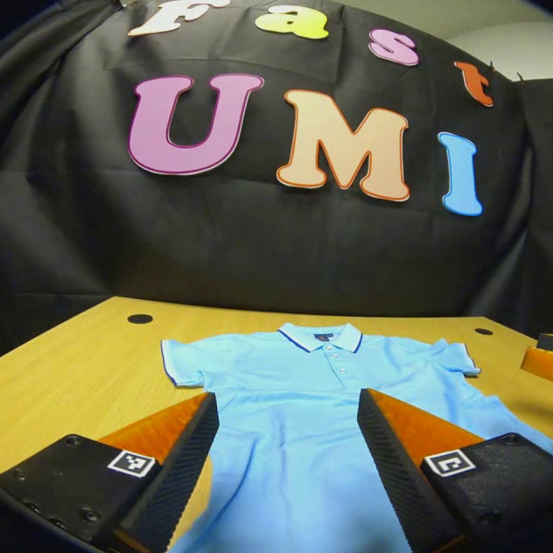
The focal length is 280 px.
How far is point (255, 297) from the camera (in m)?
0.639
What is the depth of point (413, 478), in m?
0.063
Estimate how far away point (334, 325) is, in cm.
60.7
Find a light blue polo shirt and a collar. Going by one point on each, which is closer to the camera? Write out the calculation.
Light blue polo shirt: pixel (312, 479), depth ≈ 17.2 cm
Collar: pixel (301, 334), depth ≈ 49.9 cm
Comparison: 17.2 < 49.9
Closer to the camera: light blue polo shirt
